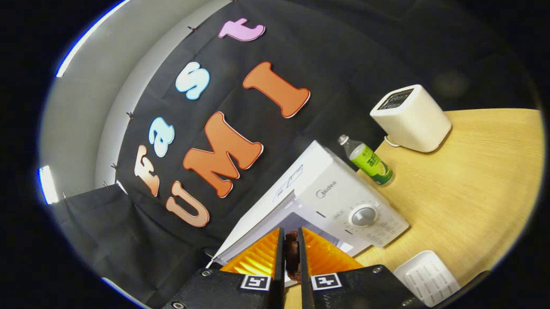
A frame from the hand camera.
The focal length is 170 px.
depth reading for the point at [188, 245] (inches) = 30.6
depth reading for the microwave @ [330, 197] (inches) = 8.5
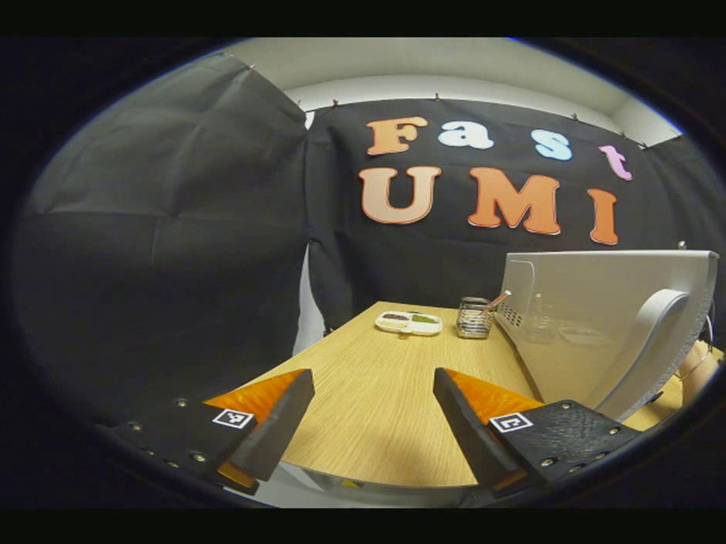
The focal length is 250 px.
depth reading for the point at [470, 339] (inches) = 20.4
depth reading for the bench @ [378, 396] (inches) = 11.6
